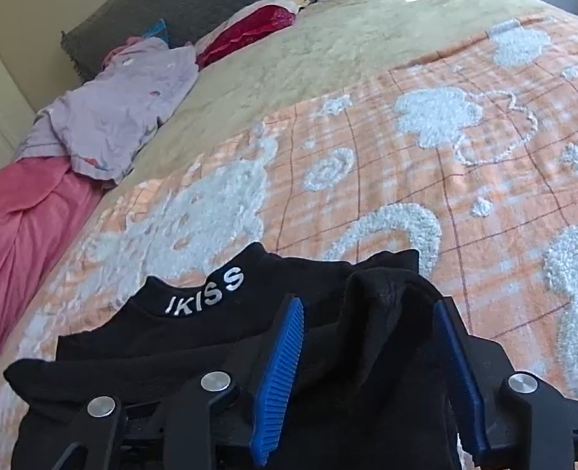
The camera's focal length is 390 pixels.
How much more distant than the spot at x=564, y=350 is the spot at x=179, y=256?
0.289 metres.
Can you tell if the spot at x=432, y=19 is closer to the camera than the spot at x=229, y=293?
No.
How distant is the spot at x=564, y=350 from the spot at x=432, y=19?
0.687 metres.
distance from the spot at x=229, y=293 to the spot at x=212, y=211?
0.177 metres.
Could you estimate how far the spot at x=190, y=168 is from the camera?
0.636 metres.
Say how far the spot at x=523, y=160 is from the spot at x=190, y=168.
0.511 metres.
